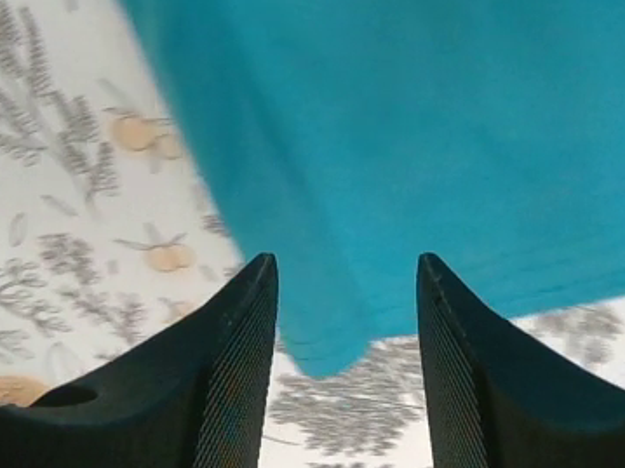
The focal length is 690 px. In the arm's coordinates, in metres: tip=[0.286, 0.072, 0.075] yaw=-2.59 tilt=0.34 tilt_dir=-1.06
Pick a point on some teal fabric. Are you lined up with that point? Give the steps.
Teal fabric: pixel (545, 18)
Where the gripper would land: (344, 132)
Gap right in the image ≈ 0.055 m
Gap up in the image ≈ 0.036 m
Image right, in the arm's axes = (cos(yaw), sin(yaw)) = (cos(-2.59), sin(-2.59)) = (-0.852, -0.524)
Image up, in the arm's axes = (-sin(yaw), cos(yaw)) = (0.524, -0.852)
Move = gap right × image right + gap up × image up = 0.055 × (-0.852, -0.524) + 0.036 × (0.524, -0.852) = (-0.028, -0.059) m
Target = tip + move = (0.286, 0.072) + (-0.028, -0.059) = (0.258, 0.013) m
Distance to move = √((-0.028)² + (-0.059)²) = 0.065 m
Lined up (within 0.02 m)? 0.065 ≥ 0.02, so no
